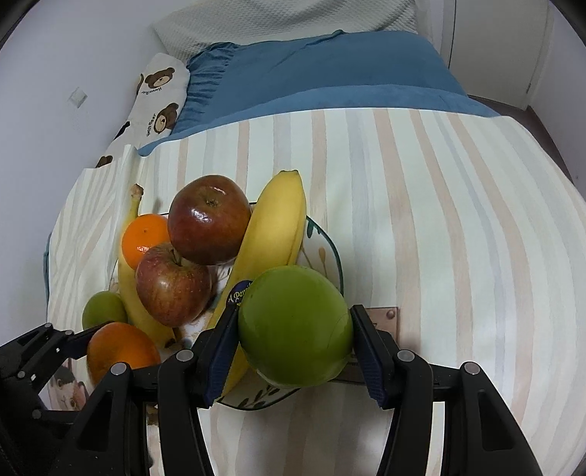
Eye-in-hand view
Question: Give an estimate of the distance between the surface at (263, 336) and the surface at (201, 389). Use a full sentence.
Answer: The real-world distance between the surface at (263, 336) and the surface at (201, 389) is approximately 1.4 inches.

Question: The surface at (471, 186) closer than 4.2 inches to the lens?
Answer: no

Question: If I'm looking through this camera, how far away is the surface at (207, 315)? Use a full sentence.
Answer: The distance between the lens and the surface at (207, 315) is 6.7 inches.

Question: camera to the surface at (314, 420) distance pls
Use a full sentence.
Answer: The estimated depth of the surface at (314, 420) from the camera is 4.5 inches.

Question: Of the surface at (153, 271) and the surface at (201, 389), which is a longer way from the camera? Use a full sentence.
Answer: Of the surface at (153, 271) and the surface at (201, 389), the one farther from the camera is the surface at (153, 271).

